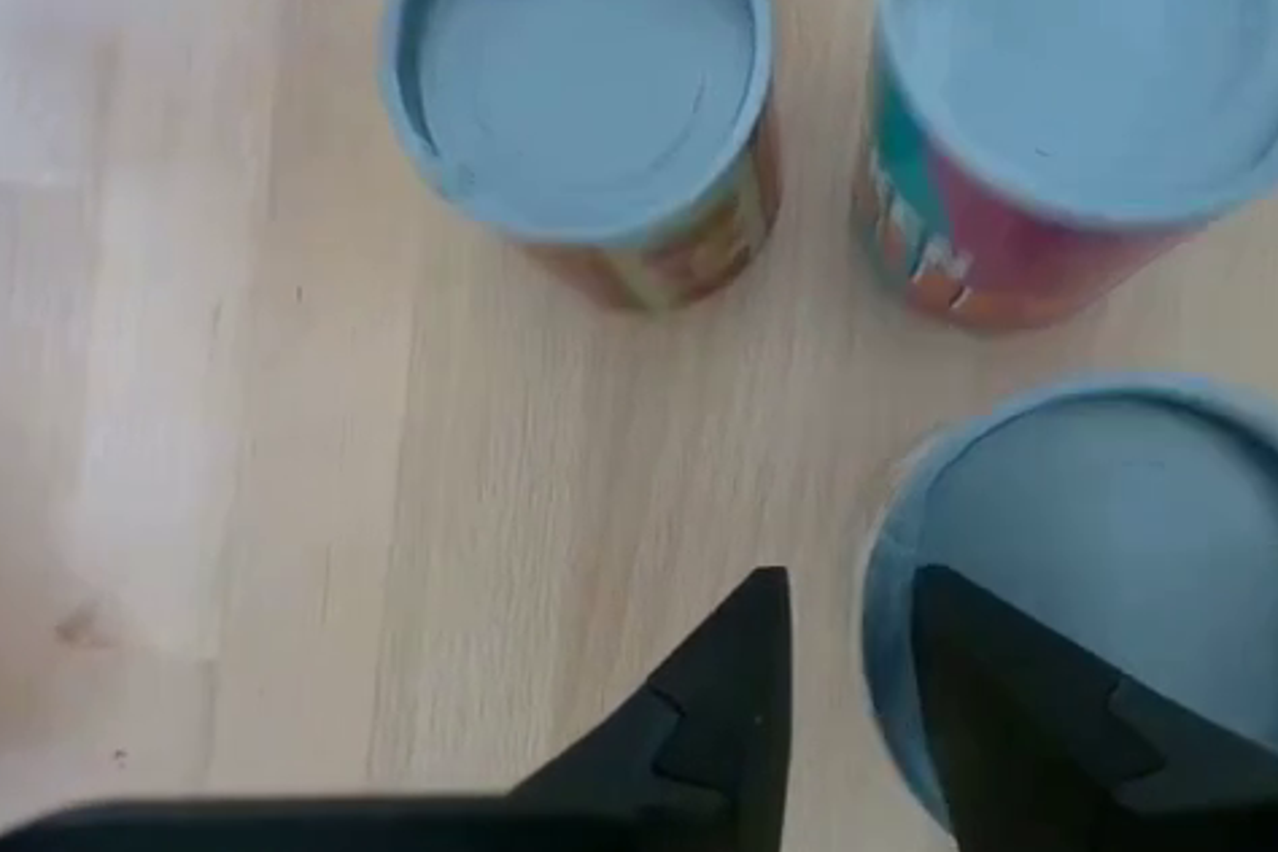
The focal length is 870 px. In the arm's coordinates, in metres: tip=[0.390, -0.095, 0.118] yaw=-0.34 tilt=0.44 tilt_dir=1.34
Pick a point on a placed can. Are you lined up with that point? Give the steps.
Placed can: at (575, 93)
Going straight down, the gripper lands at: (836, 579)
Gap right in the picture ≈ -0.045 m
Gap up in the picture ≈ 0.084 m
Picture right, in the arm's axes = (cos(yaw), sin(yaw)) = (cos(-0.34), sin(-0.34)) = (0.943, -0.333)
Picture up, in the arm's axes = (-sin(yaw), cos(yaw)) = (0.333, 0.943)
Move = gap right × picture right + gap up × picture up = -0.045 × (0.943, -0.333) + 0.084 × (0.333, 0.943) = (-0.014, 0.094) m
New position = tip + move = (0.390, -0.095) + (-0.014, 0.094) = (0.376, -0.001) m
Distance to move = √((-0.014)² + 0.094²) = 0.095 m
Lined up (within 0.02 m)? 0.095 ≥ 0.02, so no
